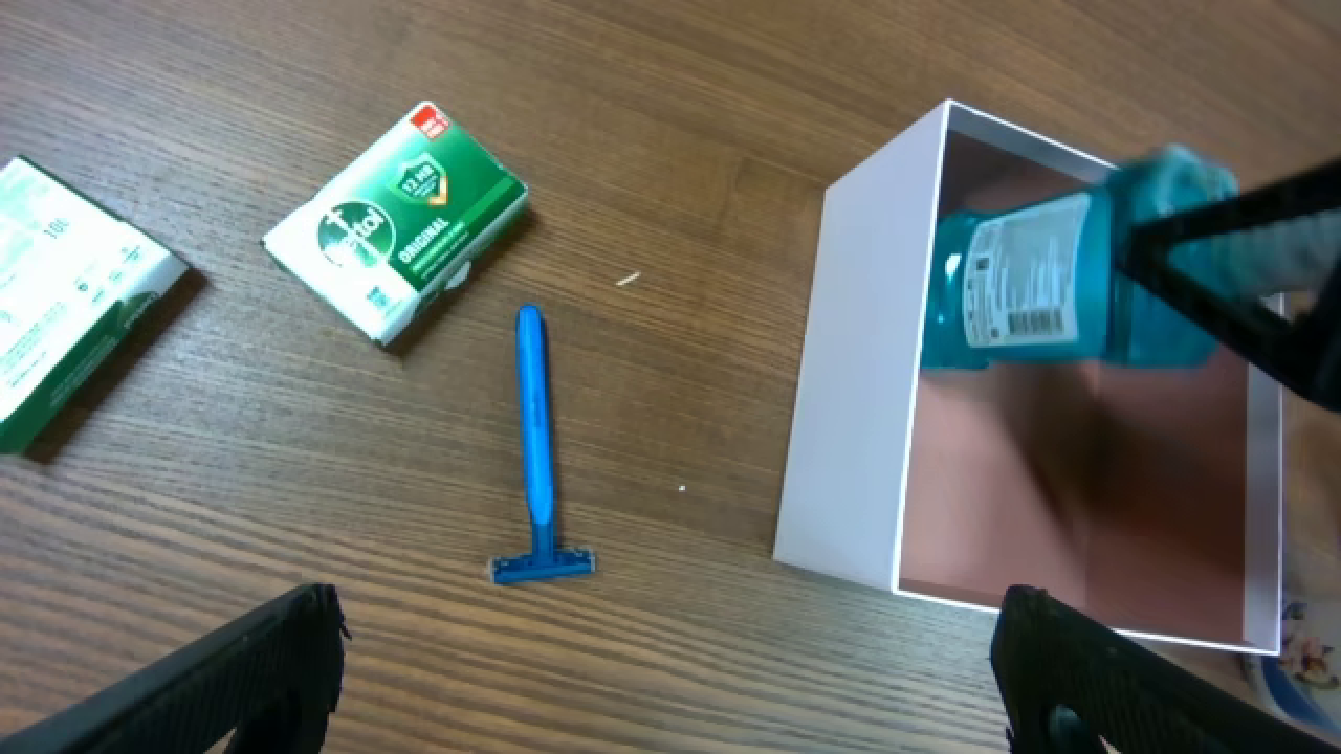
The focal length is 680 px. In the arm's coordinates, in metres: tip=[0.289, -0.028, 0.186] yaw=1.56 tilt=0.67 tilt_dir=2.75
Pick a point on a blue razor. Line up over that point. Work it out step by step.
Blue razor: at (552, 562)
Spot straight below the gripper: (531, 532)
Gap right in the image ~ 0.009 m
Gap up in the image ~ -0.012 m
Image right, in the arm's axes = (cos(yaw), sin(yaw)) = (cos(1.56), sin(1.56)) = (0.011, 1.000)
Image up, in the arm's axes = (-sin(yaw), cos(yaw)) = (-1.000, 0.011)
Move = gap right * image right + gap up * image up = 0.009 * (0.011, 1.000) + (-0.012) * (-1.000, 0.011) = (0.012, 0.009) m
Target = tip + move = (0.289, -0.028) + (0.012, 0.009) = (0.301, -0.019) m
Length of the move = sqrt(0.012**2 + 0.009**2) = 0.015 m
Lined up to begin with (within 0.02 m)? 0.015 < 0.02, so yes
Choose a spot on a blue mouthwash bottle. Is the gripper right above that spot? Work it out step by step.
Blue mouthwash bottle: at (1031, 300)
Spot straight below the gripper: (531, 532)
Gap right in the image ~ 0.181 m
Gap up in the image ~ 0.093 m
Image right, in the arm's axes = (cos(yaw), sin(yaw)) = (cos(1.56), sin(1.56)) = (0.011, 1.000)
Image up, in the arm's axes = (-sin(yaw), cos(yaw)) = (-1.000, 0.011)
Move = gap right * image right + gap up * image up = 0.181 * (0.011, 1.000) + 0.093 * (-1.000, 0.011) = (-0.091, 0.182) m
Target = tip + move = (0.289, -0.028) + (-0.091, 0.182) = (0.198, 0.154) m
Length of the move = sqrt((-0.091)**2 + 0.182**2) = 0.203 m
Lined up (within 0.02 m)? 0.203 >= 0.02, so no
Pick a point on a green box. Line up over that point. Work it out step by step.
Green box: at (403, 220)
Spot straight below the gripper: (531, 532)
Gap right in the image ~ -0.055 m
Gap up in the image ~ 0.118 m
Image right, in the arm's axes = (cos(yaw), sin(yaw)) = (cos(1.56), sin(1.56)) = (0.011, 1.000)
Image up, in the arm's axes = (-sin(yaw), cos(yaw)) = (-1.000, 0.011)
Move = gap right * image right + gap up * image up = -0.055 * (0.011, 1.000) + 0.118 * (-1.000, 0.011) = (-0.119, -0.054) m
Target = tip + move = (0.289, -0.028) + (-0.119, -0.054) = (0.170, -0.082) m
Length of the move = sqrt((-0.119)**2 + (-0.054)**2) = 0.131 m
Lined up to begin with (within 0.02 m)? 0.131 >= 0.02, so no
